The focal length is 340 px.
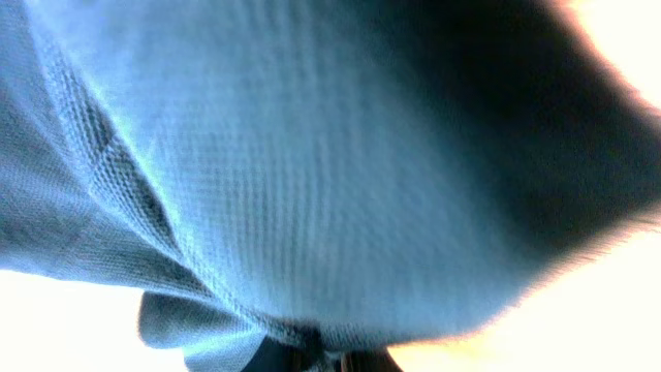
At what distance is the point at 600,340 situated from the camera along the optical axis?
3.32 inches

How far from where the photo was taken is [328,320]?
7.3 cm

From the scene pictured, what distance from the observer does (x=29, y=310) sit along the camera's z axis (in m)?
0.159

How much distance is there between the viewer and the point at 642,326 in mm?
79

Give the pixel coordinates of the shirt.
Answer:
[309,155]

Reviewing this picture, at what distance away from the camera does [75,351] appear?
0.170 m

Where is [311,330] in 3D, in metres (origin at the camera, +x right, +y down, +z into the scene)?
(-0.003, 0.030, 0.069)

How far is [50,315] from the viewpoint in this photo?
0.157 meters

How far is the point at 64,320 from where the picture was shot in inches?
6.12

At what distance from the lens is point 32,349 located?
0.597ft
